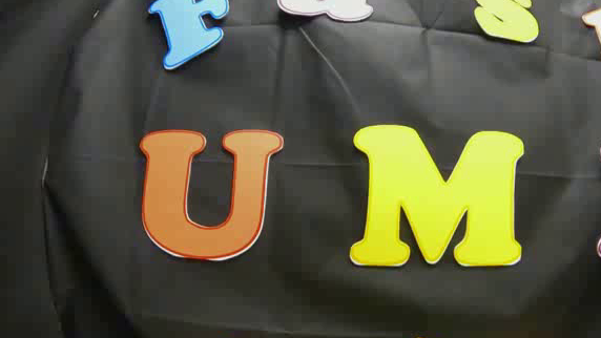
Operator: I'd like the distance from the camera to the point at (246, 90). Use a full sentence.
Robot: The point at (246, 90) appears at a camera distance of 70.8 cm.
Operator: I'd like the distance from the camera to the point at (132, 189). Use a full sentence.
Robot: The point at (132, 189) appears at a camera distance of 65.6 cm.
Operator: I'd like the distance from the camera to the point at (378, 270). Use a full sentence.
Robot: The point at (378, 270) appears at a camera distance of 57.6 cm.
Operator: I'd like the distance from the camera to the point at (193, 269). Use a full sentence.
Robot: The point at (193, 269) appears at a camera distance of 61.1 cm.
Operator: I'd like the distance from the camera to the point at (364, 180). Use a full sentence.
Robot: The point at (364, 180) appears at a camera distance of 61.7 cm.
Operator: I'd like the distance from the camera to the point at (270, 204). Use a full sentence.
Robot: The point at (270, 204) appears at a camera distance of 62.7 cm.
